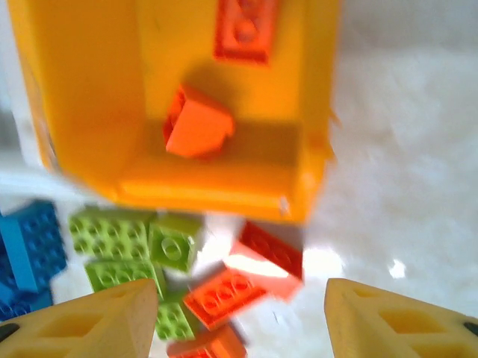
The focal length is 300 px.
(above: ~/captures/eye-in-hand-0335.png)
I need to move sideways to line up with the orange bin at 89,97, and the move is 0.073 m left.
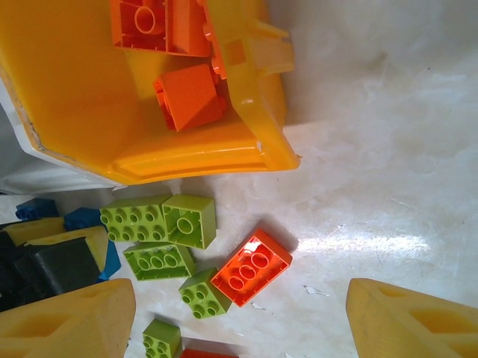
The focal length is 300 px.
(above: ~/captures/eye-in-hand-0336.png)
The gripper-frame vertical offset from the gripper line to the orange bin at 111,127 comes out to 0.025 m up.
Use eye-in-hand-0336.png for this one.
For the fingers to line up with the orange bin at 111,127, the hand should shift 0.078 m left.
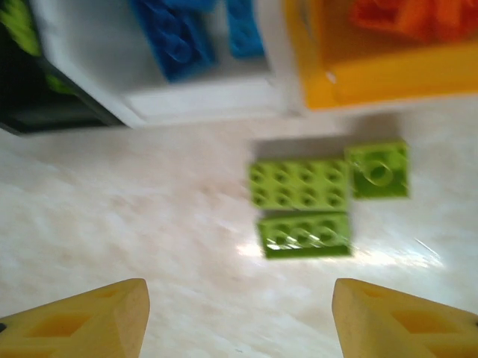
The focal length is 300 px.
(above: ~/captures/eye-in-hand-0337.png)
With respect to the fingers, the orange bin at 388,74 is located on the right.
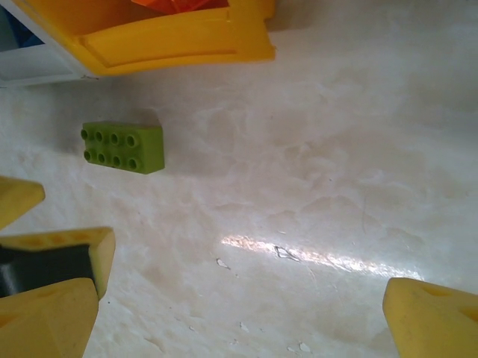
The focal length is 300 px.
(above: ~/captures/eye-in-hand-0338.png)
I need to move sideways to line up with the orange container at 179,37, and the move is 0.029 m left.
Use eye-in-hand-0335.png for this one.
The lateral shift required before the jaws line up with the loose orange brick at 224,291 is 0.011 m left.
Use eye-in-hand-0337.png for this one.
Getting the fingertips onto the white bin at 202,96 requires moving 0.021 m left, 0.044 m up and 0.104 m forward.
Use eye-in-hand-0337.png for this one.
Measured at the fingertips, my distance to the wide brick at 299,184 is 0.105 m.
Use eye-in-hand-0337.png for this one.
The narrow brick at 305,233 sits 0.122 m from the gripper's fingertips.
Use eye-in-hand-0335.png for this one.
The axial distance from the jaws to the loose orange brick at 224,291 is 0.091 m.
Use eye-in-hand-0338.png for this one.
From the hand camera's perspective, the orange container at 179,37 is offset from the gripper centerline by 0.074 m up.
